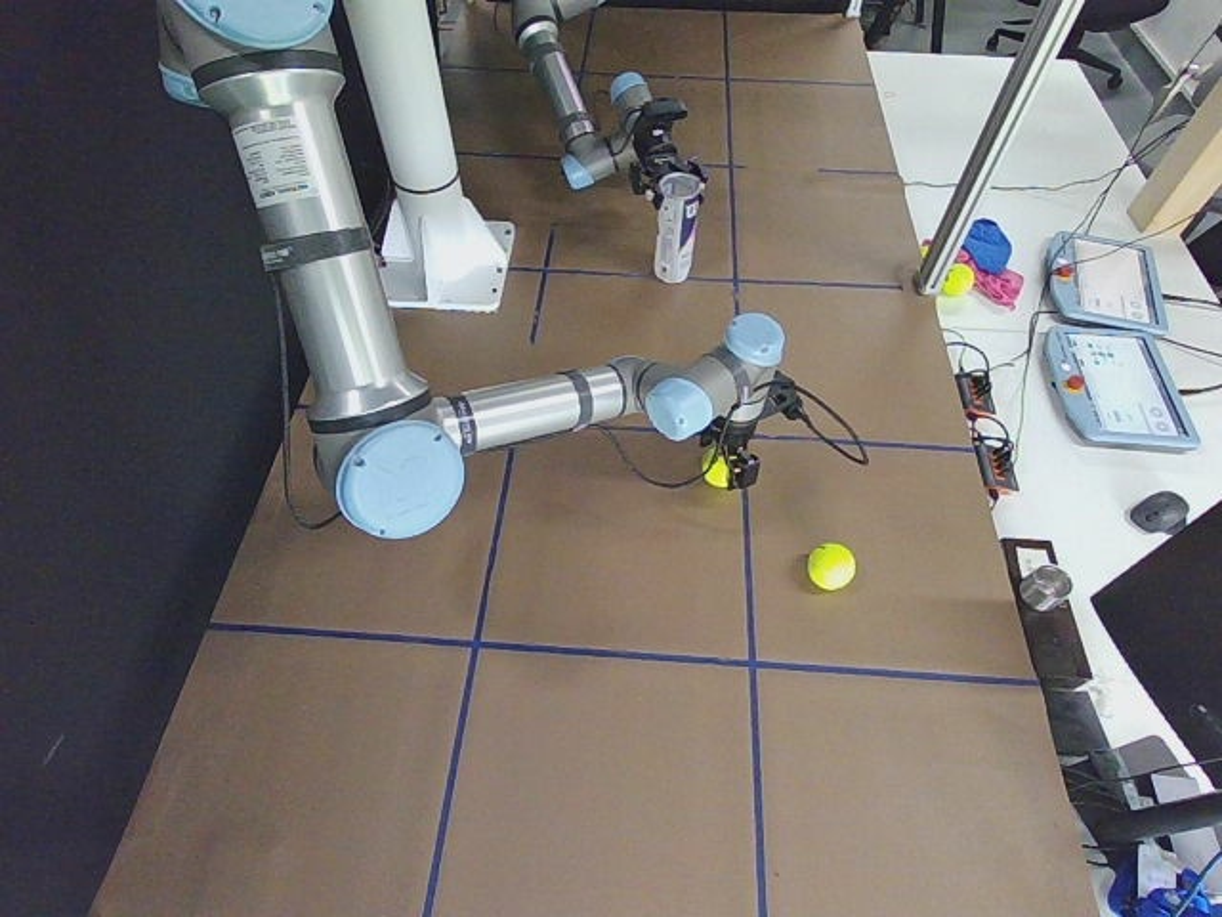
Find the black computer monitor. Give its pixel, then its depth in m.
(1165, 614), 0.882 m
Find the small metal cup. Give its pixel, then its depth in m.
(1049, 587), 1.084 m
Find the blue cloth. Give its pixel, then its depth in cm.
(990, 247), 164.8 cm
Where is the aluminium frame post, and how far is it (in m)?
(1051, 33), 1.019 m
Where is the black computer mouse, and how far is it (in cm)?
(1165, 512), 122.8 cm
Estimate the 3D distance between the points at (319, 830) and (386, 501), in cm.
52.3
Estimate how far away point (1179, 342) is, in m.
1.51
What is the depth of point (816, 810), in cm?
89.7
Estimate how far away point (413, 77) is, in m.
1.10
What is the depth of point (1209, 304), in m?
1.57
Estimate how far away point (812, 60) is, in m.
1.99
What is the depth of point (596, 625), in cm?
103.7
